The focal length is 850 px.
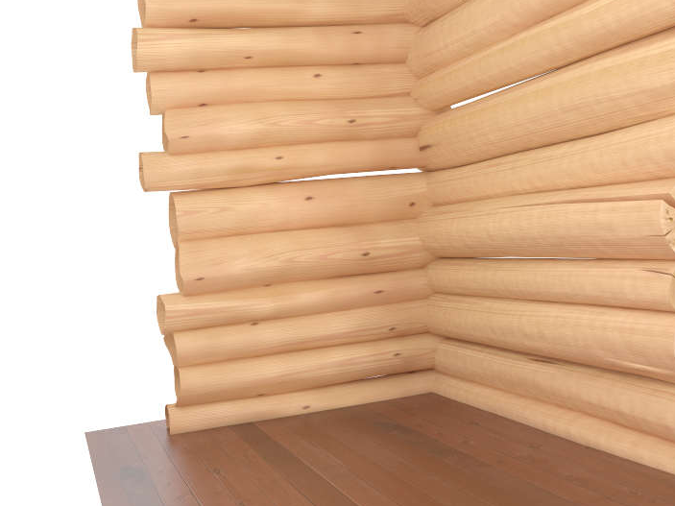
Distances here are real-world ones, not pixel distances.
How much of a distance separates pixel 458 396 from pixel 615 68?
124 inches

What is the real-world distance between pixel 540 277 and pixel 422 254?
69.2 inches

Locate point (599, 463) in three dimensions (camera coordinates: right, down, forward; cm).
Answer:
(154, 124, 508)

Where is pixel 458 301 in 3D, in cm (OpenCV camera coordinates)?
(101, 41, 713)

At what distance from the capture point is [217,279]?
6.92 meters

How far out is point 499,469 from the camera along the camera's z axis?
5.13m

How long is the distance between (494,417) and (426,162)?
2.40 metres

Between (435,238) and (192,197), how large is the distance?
80.9 inches

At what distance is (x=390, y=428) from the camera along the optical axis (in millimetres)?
6397

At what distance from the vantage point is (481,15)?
6.24 metres

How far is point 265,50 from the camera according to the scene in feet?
23.0

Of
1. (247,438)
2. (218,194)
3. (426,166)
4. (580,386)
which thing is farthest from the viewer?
(426,166)

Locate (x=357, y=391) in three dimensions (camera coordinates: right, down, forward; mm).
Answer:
(174, 1202, 7413)

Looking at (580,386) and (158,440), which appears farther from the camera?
(158,440)

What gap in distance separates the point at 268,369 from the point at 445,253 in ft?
5.85

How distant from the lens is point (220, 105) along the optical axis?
704cm

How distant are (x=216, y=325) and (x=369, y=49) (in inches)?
106

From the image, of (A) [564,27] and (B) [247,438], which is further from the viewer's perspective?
(B) [247,438]

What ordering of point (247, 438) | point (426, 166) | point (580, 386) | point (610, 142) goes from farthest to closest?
point (426, 166), point (247, 438), point (580, 386), point (610, 142)

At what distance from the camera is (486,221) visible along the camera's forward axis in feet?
20.7

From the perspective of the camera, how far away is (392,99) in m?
7.52

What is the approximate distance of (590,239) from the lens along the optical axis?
5238 millimetres
